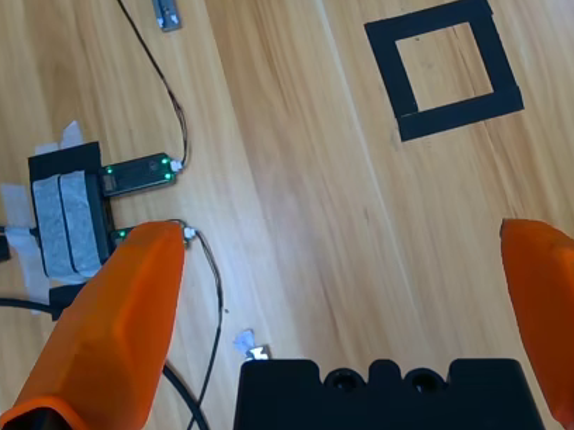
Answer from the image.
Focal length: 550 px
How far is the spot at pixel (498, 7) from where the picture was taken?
Roughly 43.5 cm from the viewpoint.
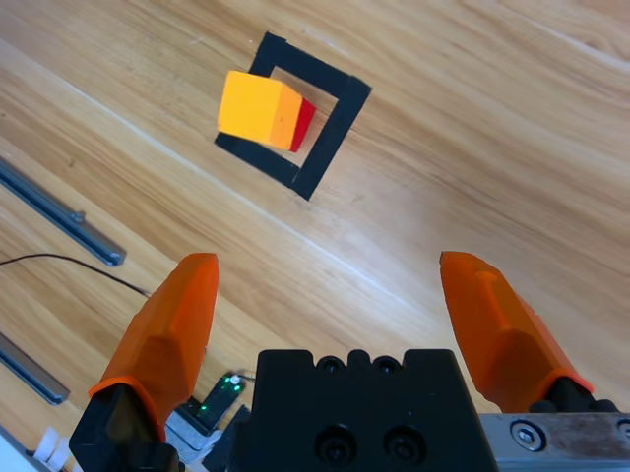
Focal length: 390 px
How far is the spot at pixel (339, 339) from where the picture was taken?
Roughly 33.2 cm from the viewpoint.
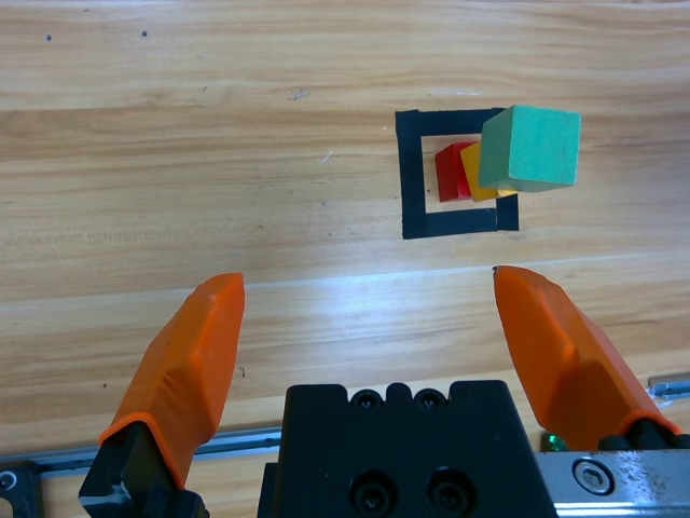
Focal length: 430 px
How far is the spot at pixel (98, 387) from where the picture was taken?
Roughly 32.2 cm from the viewpoint.
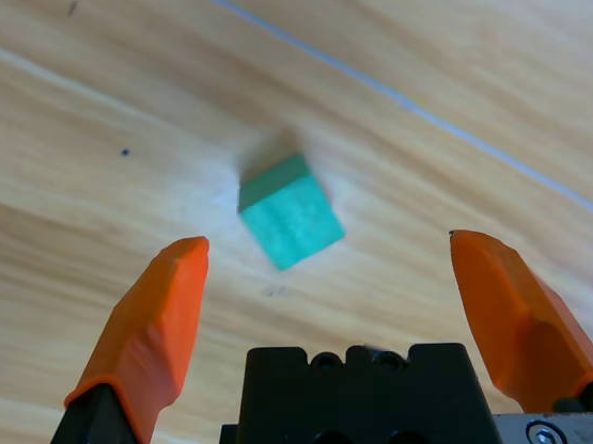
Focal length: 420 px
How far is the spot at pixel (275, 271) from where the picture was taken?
Roughly 26.5 cm from the viewpoint.
